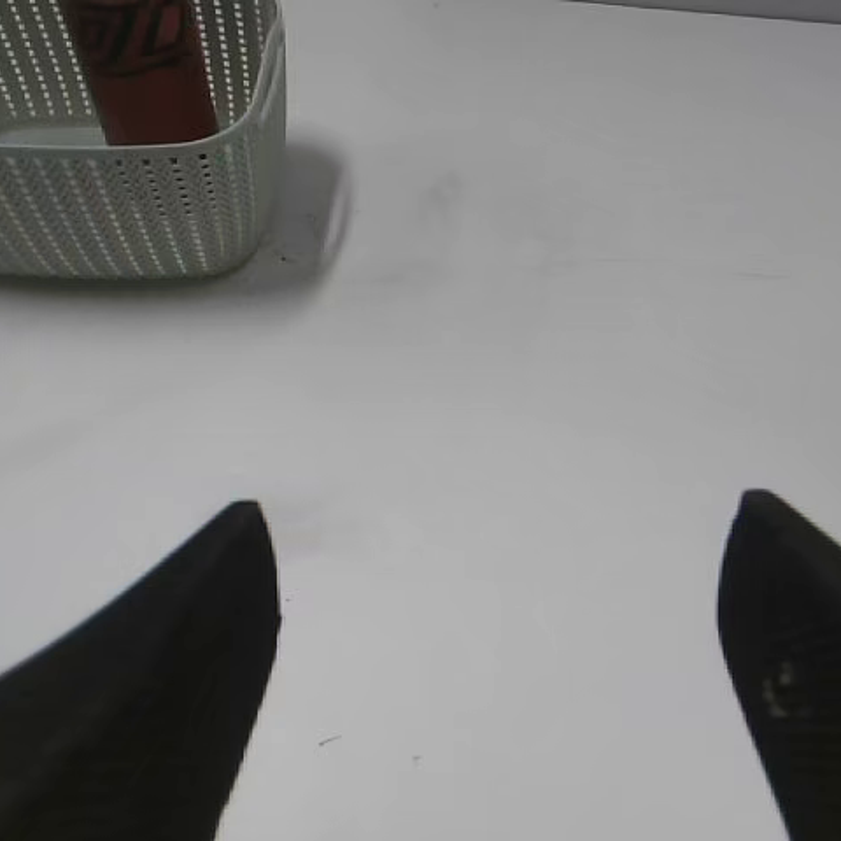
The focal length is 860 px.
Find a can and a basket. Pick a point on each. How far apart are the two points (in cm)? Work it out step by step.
Can: pixel (148, 72), depth ≈ 37.7 cm
Basket: pixel (144, 195), depth ≈ 37.0 cm
Difference in the image plane ≈ 5.5 cm
Depth difference = 37.7 - 37.0 = 0.7 cm
Distance = √(difference in the image plane² + depth difference²) = √(5.5² + 0.7²) = 5.5 cm
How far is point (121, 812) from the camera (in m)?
0.074
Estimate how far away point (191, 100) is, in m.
0.400
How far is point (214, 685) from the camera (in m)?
0.097
